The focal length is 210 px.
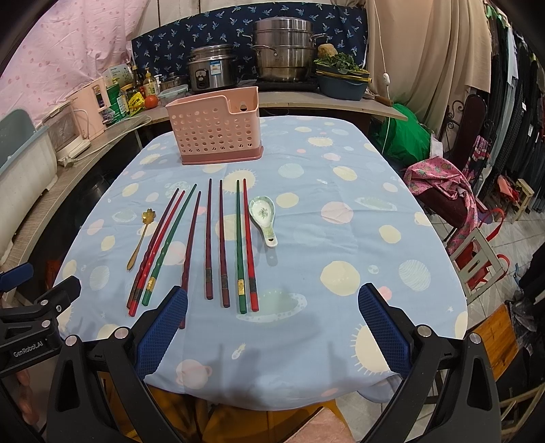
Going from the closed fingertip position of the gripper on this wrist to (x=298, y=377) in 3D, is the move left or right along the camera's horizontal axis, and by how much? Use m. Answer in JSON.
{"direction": "right", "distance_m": 0.022}

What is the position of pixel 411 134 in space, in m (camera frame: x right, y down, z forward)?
(0.649, -0.446, 0.767)

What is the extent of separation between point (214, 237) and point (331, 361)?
21.4cm

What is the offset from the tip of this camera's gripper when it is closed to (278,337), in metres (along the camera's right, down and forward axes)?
(0.003, 0.072, 0.062)

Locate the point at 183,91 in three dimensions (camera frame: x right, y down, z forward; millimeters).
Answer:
(-422, -640, 760)

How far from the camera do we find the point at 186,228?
11.78 inches

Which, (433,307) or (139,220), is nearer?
(433,307)

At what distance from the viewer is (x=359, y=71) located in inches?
24.59

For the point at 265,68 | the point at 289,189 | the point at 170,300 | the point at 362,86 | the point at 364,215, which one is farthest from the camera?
the point at 265,68

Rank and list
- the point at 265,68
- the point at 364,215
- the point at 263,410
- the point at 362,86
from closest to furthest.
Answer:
1. the point at 263,410
2. the point at 364,215
3. the point at 362,86
4. the point at 265,68

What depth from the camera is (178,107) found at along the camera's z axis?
331 mm

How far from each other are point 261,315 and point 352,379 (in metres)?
0.12

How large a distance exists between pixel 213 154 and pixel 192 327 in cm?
34.3

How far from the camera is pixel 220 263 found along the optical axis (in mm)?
255

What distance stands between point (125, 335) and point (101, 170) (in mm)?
861

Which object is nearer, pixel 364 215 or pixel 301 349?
pixel 301 349

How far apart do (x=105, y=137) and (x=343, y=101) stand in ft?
3.06

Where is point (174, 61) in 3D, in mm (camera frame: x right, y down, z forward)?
(-622, -1052, 897)

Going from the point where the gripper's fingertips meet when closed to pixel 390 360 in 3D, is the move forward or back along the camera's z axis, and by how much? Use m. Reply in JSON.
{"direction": "back", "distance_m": 0.062}

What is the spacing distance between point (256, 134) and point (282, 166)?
0.09 meters

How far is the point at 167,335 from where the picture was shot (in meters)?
0.08

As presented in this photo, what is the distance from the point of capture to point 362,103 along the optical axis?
70.6 cm

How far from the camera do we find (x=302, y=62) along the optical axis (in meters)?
0.70

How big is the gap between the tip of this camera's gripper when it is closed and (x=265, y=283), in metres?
0.11

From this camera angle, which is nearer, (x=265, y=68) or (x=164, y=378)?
(x=164, y=378)

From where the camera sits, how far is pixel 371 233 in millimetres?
274

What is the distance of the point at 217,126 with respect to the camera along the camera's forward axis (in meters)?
0.36
